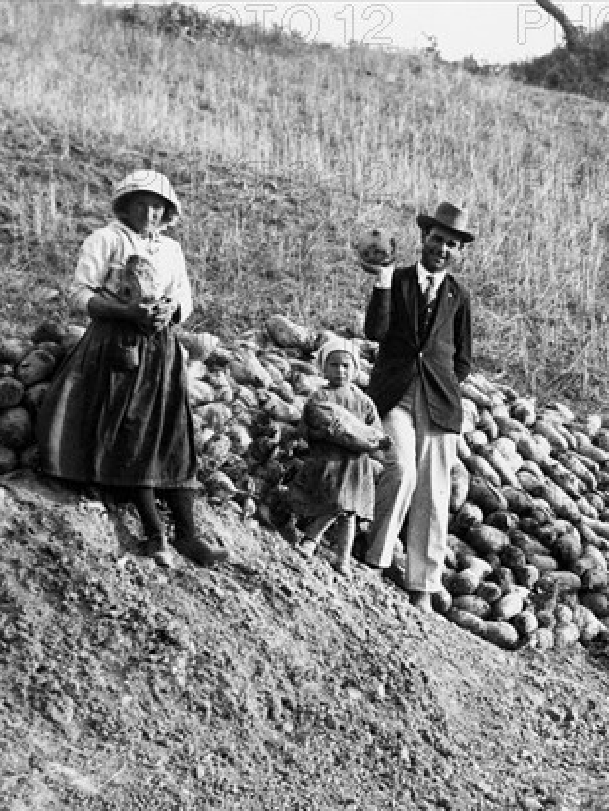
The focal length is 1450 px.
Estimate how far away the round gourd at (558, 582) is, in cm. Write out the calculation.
Edges: (536, 583), (582, 583)
Physical size ≈ 21.6 cm
Size in pixels = 582 − 536 = 46 px
Depth = focal length × physical size / size in pixels = 1450 × 21.6 / 46 = 680.9 cm
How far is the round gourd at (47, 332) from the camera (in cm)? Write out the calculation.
Edges: (33, 331), (64, 331)
Physical size ≈ 12.0 cm
Size in pixels = 64 − 33 = 31 px
Depth = focal length × physical size / size in pixels = 1450 × 12.0 / 31 = 561.3 cm
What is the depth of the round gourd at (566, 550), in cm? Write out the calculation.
Edges: (568, 530), (568, 566)
Physical size ≈ 17.3 cm
Size in pixels = 566 − 530 = 36 px
Depth = focal length × physical size / size in pixels = 1450 × 17.3 / 36 = 696.8 cm
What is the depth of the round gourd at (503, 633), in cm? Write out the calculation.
Edges: (483, 637), (519, 637)
Physical size ≈ 15.5 cm
Size in pixels = 519 − 483 = 36 px
Depth = focal length × physical size / size in pixels = 1450 × 15.5 / 36 = 624.3 cm
